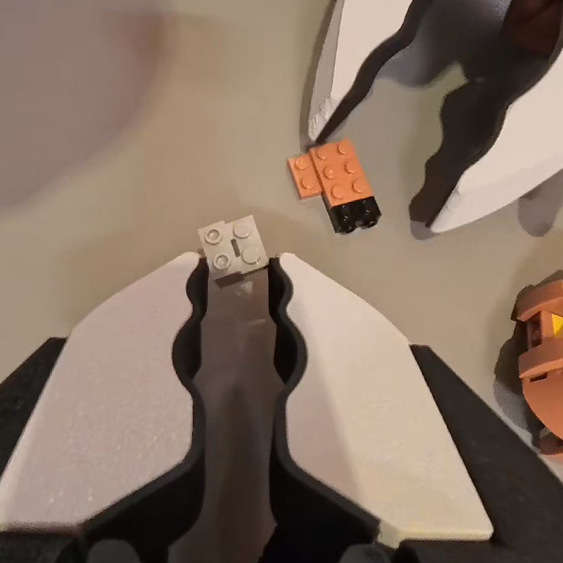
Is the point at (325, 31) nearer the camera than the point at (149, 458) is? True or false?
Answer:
False.
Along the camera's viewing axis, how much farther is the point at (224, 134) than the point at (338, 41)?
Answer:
About 32 mm.
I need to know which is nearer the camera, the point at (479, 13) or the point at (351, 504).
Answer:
The point at (351, 504).
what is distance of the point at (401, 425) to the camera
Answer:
About 80 mm.
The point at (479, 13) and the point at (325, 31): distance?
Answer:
About 67 mm.
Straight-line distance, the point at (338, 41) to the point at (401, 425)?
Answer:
About 124 mm.
